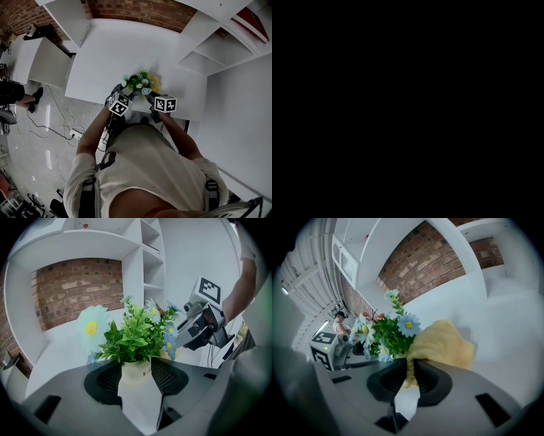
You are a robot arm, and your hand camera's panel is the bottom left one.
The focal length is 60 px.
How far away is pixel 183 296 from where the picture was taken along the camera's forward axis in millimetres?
421

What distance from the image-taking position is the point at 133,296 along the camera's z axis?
0.43 metres

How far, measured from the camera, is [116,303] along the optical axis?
592mm

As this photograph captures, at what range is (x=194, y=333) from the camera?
102mm

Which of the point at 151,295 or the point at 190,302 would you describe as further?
the point at 151,295

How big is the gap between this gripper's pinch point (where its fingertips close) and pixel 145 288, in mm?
526

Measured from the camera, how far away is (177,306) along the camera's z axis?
485 millimetres

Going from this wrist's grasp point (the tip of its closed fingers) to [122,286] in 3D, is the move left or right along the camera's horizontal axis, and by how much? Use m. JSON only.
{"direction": "left", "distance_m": 0.150}

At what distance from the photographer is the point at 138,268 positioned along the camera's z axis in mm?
316

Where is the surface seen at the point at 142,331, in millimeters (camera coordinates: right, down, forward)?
(9, 7, 84)

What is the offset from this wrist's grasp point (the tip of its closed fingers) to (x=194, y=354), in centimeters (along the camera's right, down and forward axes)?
(21.1, 5.4, 7.4)

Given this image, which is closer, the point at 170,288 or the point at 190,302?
the point at 190,302

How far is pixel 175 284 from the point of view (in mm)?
432

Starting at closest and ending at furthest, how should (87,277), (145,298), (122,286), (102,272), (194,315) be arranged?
(194,315) → (87,277) → (102,272) → (122,286) → (145,298)

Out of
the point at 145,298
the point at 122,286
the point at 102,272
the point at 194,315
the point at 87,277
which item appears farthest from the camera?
the point at 145,298

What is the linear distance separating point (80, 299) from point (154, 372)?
61.6cm

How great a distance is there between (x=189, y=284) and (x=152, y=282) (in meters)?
0.35

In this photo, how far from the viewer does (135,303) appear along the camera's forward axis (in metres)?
0.44

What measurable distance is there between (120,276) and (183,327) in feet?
2.22

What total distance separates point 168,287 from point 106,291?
0.55 meters

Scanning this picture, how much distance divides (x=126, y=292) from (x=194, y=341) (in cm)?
52.8

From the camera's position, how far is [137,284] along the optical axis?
0.37m

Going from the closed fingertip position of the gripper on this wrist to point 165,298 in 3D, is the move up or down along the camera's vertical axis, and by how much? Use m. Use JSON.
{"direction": "up", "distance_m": 0.312}

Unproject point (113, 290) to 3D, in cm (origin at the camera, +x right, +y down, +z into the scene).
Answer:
(-21.5, -33.4, 52.9)

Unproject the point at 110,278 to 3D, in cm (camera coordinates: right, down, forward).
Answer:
(-23.3, -42.7, 46.8)

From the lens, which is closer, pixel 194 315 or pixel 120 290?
pixel 194 315

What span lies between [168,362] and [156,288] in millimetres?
544
